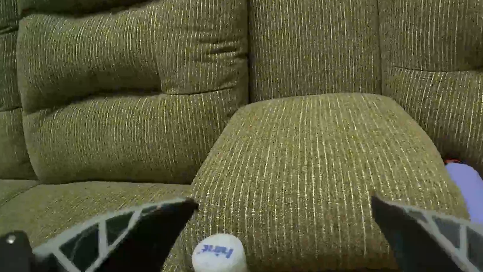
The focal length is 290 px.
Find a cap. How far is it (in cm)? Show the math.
Position in the image: (219, 263)
Edges: (194, 269), (244, 252)
Size in pixels = sqrt((244 - 194)^2 + (269 - 252)^2) = 53 px
Actual size: about 3.3 cm
Distance from the camera = focal length * actual size / size in pixels = 290 * 3.3 / 53 = 18.1 cm
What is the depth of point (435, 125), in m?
0.512
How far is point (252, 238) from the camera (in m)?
0.285
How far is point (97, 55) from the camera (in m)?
0.578
